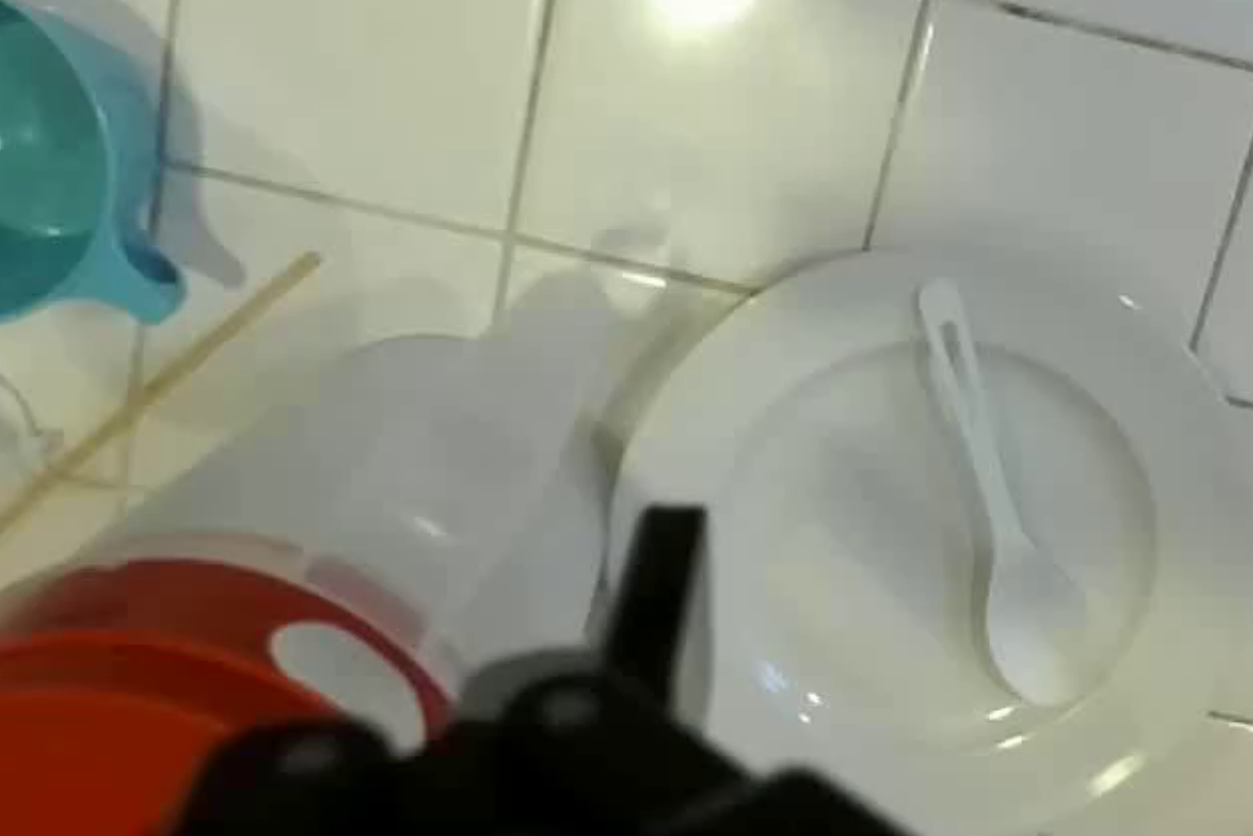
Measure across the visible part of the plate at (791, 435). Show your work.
Actual size ≈ 20.9 cm
Edges: (642, 420), (1231, 646)
Apparent size = √((1231 − 642)² + (646 − 420)²) = 631 px
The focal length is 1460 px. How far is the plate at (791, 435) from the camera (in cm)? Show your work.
Distance = focal length × actual size ÷ apparent size = 1460 × 20.9 ÷ 631 = 48.4 cm
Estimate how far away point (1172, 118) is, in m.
0.456
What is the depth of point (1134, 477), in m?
0.478
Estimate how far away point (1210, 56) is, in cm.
45.1
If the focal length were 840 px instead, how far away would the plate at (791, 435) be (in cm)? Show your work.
Distance = focal length × actual size ÷ apparent size = 840 × 20.9 ÷ 631 = 27.8 cm
